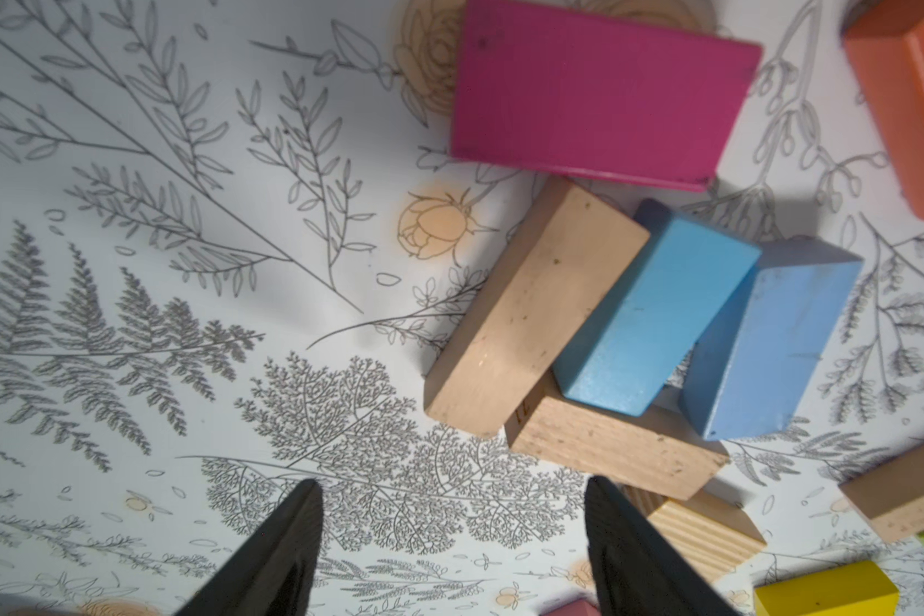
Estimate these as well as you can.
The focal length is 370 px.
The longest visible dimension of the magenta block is 0.060 meters.
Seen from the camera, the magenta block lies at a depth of 0.076 meters.
